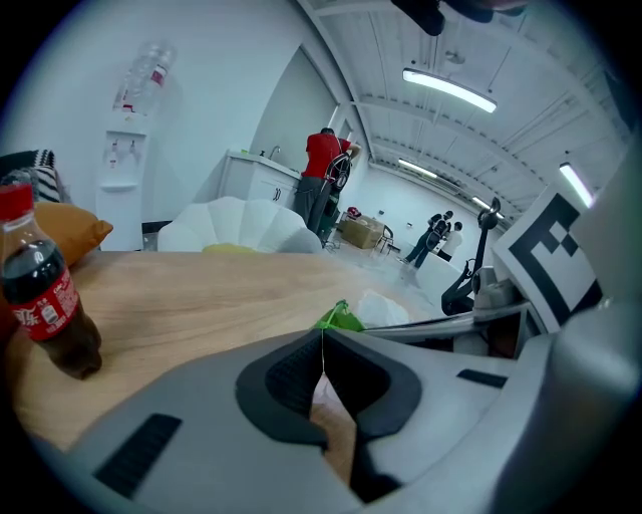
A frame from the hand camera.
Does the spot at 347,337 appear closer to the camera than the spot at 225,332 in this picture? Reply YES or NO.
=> YES
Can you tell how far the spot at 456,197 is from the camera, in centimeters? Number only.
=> 349.1
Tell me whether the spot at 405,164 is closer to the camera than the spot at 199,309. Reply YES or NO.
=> NO
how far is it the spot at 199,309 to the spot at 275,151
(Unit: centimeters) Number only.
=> 187.5
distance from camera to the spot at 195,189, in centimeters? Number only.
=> 105.1
